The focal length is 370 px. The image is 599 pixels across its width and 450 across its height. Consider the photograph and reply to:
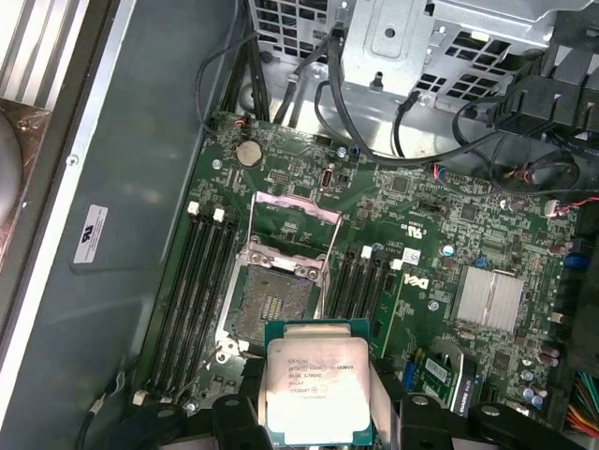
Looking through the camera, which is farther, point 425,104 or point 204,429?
point 425,104

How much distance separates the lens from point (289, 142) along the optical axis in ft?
0.986

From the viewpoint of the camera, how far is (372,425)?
15.6 centimetres

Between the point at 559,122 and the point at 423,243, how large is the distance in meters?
0.119

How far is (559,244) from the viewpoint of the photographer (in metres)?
0.287

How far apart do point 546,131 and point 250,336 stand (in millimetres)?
250

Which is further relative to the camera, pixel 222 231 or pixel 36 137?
pixel 36 137

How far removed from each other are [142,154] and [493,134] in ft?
0.805

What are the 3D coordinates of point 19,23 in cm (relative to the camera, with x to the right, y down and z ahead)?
(-25.8, -19.0, 34.1)

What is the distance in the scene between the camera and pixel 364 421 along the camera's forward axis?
6.05 inches

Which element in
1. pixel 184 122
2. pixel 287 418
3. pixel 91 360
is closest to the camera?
pixel 287 418

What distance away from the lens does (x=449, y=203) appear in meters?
0.294

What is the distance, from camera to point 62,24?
0.340 meters

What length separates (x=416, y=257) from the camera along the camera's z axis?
0.292 meters

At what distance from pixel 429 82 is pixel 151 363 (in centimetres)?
31.2

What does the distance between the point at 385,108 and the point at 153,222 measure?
20.8 cm

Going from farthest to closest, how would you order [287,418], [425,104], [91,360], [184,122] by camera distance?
1. [425,104]
2. [184,122]
3. [91,360]
4. [287,418]

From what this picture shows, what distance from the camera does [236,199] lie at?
298 mm

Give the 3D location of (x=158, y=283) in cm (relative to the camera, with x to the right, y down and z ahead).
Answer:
(-11.0, 4.3, 29.3)

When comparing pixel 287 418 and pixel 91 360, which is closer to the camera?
pixel 287 418

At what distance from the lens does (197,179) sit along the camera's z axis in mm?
300

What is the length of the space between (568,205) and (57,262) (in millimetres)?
342

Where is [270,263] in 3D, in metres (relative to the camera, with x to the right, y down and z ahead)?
(-0.021, 0.027, 0.289)
